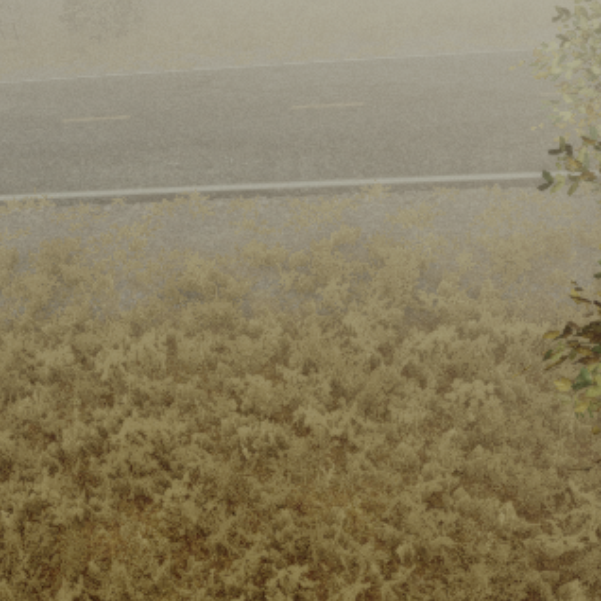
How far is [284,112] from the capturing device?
585 inches

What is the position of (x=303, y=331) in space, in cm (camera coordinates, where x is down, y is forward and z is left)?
(46, 912, 1)

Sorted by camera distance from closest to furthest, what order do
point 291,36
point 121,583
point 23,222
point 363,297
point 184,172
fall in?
1. point 121,583
2. point 363,297
3. point 23,222
4. point 184,172
5. point 291,36

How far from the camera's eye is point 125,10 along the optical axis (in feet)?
70.8

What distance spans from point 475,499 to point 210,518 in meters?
2.96

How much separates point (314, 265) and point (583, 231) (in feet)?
15.4

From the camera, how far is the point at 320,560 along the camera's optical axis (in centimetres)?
670

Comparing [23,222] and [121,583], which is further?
[23,222]

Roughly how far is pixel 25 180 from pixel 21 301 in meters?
4.09

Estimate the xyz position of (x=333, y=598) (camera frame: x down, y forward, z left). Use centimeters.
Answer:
(292, 607, -29)

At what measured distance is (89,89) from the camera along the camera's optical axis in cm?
1658

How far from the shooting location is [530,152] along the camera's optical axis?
13170 mm

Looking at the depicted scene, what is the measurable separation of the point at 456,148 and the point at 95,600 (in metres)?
11.0

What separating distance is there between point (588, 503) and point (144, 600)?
4939 mm

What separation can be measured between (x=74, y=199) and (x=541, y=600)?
1040 cm

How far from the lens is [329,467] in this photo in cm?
762

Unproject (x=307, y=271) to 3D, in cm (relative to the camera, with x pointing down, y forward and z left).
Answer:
(-50, 1040, -6)

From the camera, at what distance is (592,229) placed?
35.7 feet

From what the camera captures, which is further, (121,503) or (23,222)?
(23,222)

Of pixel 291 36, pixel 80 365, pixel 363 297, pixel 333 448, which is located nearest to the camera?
pixel 333 448

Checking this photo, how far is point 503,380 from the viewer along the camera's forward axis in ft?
27.6

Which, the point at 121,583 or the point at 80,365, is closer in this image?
the point at 121,583

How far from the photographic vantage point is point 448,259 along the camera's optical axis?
34.9 feet
